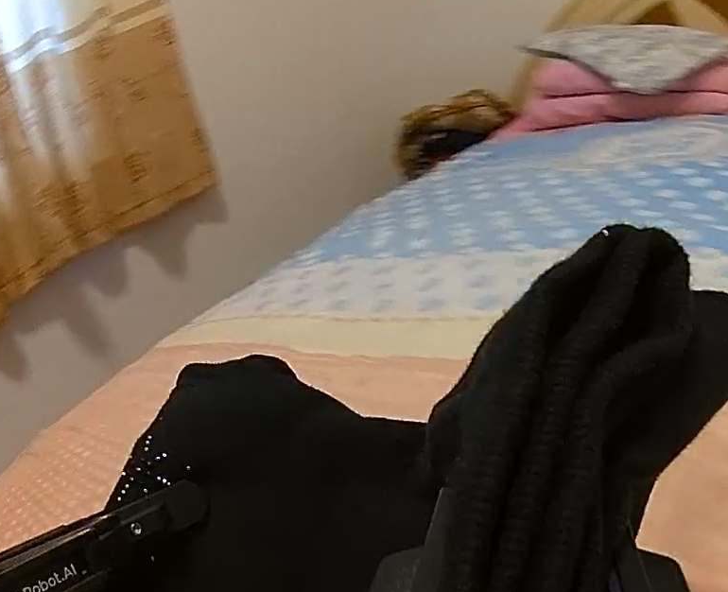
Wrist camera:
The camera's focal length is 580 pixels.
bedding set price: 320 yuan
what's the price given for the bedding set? 320 yuan
How far away from the viewer does pixel (636, 61) sit, in metres? about 1.14 metres
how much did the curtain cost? can't tell from the photo
Using depth, how far is the folded pink blanket at (595, 96) from the point at (584, 384), in metres? about 1.34 metres
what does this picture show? it shows a black garment with some shiny dots being handled by a gripper on a colorful bed in a bedroom.
The folded pink blanket at (595, 96) is how far from the camera, in metres? about 1.24 metres
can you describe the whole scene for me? a gripper is holding dark fabric over a bed with a pastel cover in bands of peach, cream and blue. at the head of the bed there's something pink and folded with a grey cloth on top, and a brown and black furry-looking thing sits by the wall. a golden-tan curtain hangs on the left against a plain pale wall.
Report the point-to-point distance between pixel (228, 147) and pixel (226, 26). Give it in metres. about 0.40 metres
